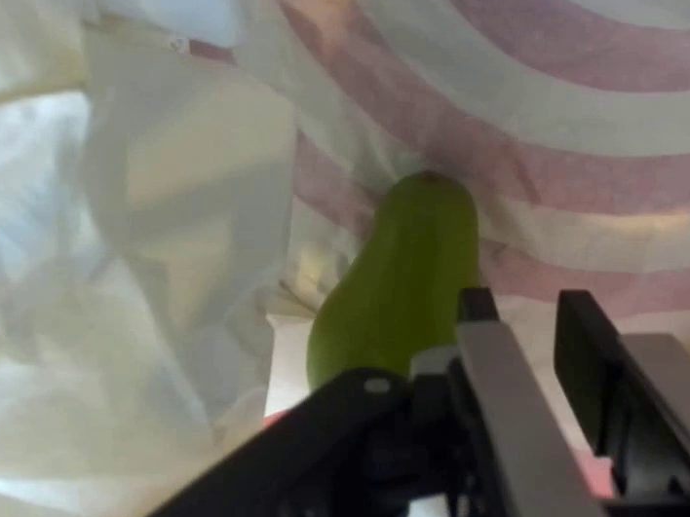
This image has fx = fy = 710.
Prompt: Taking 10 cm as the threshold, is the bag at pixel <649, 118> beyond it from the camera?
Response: yes

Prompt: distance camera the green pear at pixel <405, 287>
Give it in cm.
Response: about 17.2 cm

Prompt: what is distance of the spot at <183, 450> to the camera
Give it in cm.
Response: about 16.3 cm

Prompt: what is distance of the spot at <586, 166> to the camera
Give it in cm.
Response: about 21.5 cm

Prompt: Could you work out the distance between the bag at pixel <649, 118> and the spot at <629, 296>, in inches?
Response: about 2.6 in

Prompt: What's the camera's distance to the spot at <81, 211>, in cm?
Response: about 13.8 cm

